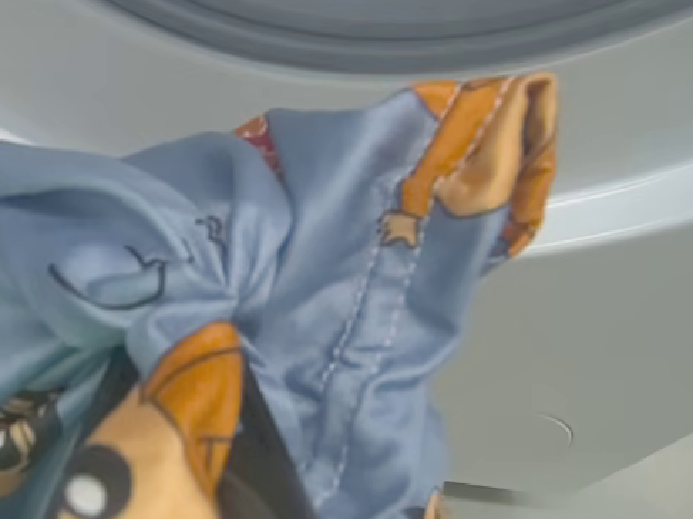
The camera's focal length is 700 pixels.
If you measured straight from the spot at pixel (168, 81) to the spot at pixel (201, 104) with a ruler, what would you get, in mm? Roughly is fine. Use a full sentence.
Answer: The segment joining the spot at pixel (168, 81) and the spot at pixel (201, 104) has a length of 15 mm.
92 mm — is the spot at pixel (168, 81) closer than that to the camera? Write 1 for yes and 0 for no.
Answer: 0
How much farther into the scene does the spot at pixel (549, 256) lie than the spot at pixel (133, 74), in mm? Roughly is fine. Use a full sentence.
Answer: How much farther the spot at pixel (549, 256) is than the spot at pixel (133, 74) from the camera: 85 mm.
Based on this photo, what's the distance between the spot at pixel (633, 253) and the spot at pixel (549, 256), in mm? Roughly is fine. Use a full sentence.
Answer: Taking depth into account, the spot at pixel (633, 253) and the spot at pixel (549, 256) are 33 mm apart.
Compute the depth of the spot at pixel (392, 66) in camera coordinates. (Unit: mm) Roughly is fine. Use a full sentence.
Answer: In camera coordinates, the spot at pixel (392, 66) has a depth of 230 mm.
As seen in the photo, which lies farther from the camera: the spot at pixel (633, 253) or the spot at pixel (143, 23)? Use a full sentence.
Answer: Of the two, the spot at pixel (633, 253) and the spot at pixel (143, 23), the farther is the spot at pixel (633, 253).
